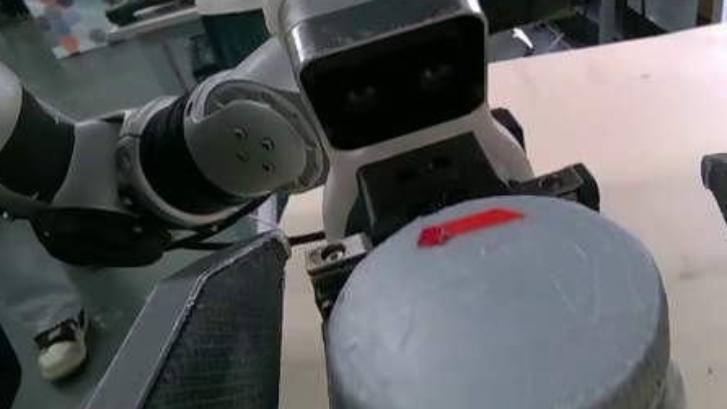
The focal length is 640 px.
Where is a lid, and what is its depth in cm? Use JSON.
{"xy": [497, 343], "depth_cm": 8.0}
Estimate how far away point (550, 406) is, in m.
0.073
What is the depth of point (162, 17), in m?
1.170
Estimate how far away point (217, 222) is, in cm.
32.2
